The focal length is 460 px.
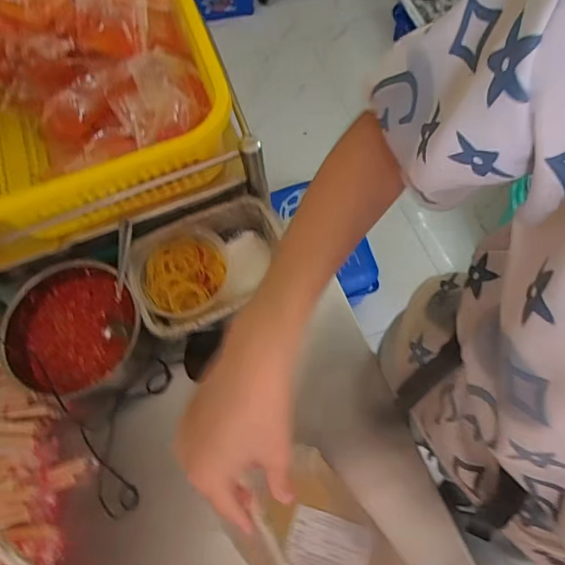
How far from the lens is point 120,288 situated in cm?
56.9

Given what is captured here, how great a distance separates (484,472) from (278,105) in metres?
1.706

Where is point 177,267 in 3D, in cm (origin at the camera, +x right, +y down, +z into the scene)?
(-12.7, -1.9, 56.4)

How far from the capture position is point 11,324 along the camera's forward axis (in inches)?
21.58

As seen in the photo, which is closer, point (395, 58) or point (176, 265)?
point (176, 265)

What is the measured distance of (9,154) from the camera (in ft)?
1.894

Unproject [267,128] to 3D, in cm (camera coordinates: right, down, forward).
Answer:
(-6.0, -61.3, 184.3)

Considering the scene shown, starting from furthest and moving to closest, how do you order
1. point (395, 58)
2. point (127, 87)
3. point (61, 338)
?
point (395, 58)
point (61, 338)
point (127, 87)

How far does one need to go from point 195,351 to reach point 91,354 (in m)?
0.125

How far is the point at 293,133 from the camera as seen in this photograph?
1883mm

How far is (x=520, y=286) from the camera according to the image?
22.7 centimetres

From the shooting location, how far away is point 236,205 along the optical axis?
574 mm

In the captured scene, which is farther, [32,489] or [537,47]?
[32,489]

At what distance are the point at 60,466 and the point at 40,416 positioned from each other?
0.062m

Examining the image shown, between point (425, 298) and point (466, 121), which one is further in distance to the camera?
point (425, 298)

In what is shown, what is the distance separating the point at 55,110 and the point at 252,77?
1370 mm

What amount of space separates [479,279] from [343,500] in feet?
0.873

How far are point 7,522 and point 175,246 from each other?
338 millimetres

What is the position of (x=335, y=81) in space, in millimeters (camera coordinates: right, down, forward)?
(218, -821, 1890)

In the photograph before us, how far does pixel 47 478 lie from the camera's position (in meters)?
0.512

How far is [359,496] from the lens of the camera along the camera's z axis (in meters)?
0.846

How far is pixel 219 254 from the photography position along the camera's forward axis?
0.569 meters

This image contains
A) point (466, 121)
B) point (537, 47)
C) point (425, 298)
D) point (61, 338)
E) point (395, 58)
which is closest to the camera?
point (537, 47)
